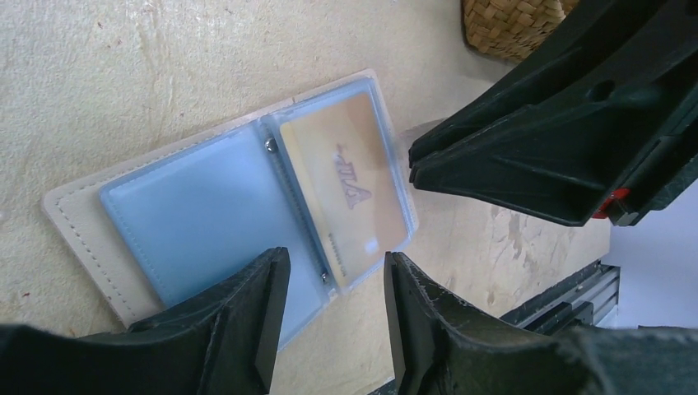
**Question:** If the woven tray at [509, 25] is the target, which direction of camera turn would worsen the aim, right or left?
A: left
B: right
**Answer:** A

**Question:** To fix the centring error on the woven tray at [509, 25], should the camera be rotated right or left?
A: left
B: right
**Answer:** B

